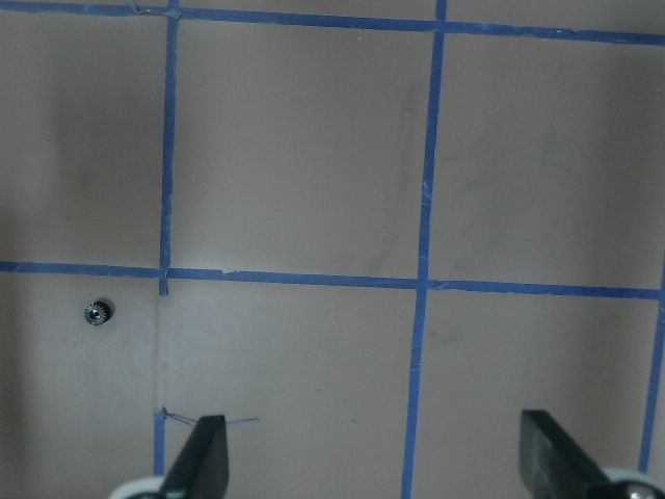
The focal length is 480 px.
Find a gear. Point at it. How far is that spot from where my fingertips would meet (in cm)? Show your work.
Where the fingertips would meet: at (370, 423), depth: about 16.0 cm
Gear: at (98, 312), depth: about 45.5 cm
Forward = object depth - fingertip depth = 45.5 - 16.0 = 29.5 cm
Right of the fingertips: about -23.5 cm
Down from the fingertips: about 0.2 cm
Straight-line distance = sqrt(forward^2 + right^2 + down^2) = sqrt(29.5^2 + (-23.5)^2 + 0.2^2) = 37.7 cm
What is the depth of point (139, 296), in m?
0.461
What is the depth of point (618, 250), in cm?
46.3
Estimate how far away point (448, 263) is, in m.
0.462
